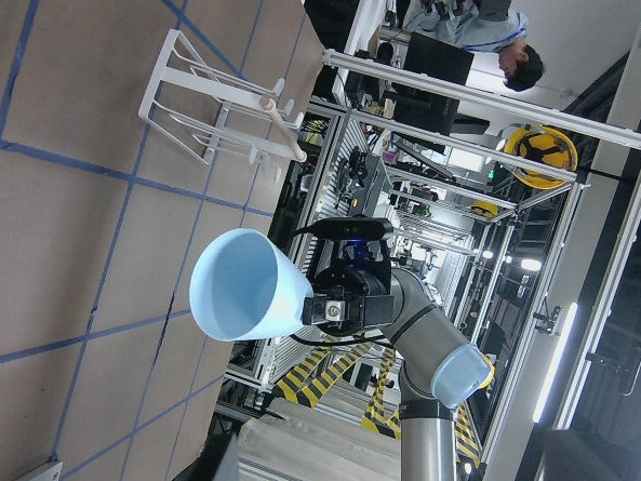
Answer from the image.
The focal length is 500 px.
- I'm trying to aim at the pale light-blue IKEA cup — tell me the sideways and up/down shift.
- 9.0 centimeters left and 0.9 centimeters up, then it's aligned.
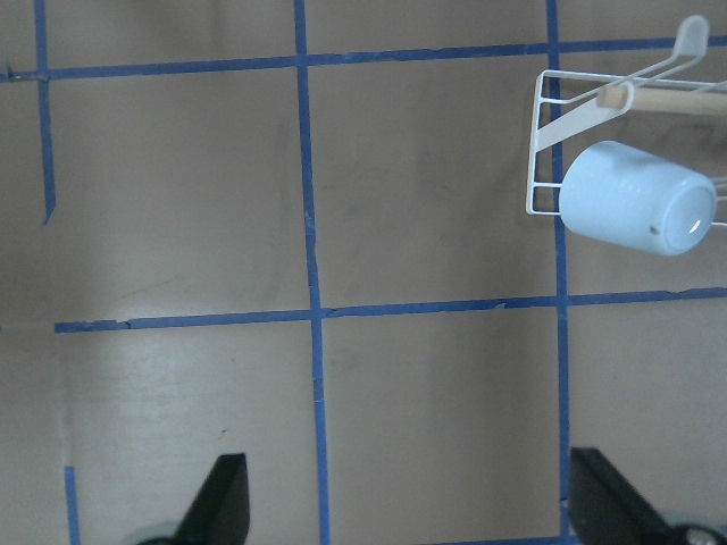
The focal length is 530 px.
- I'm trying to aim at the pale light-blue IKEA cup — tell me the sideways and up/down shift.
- 16.7 centimeters right and 8.6 centimeters up, then it's aligned.
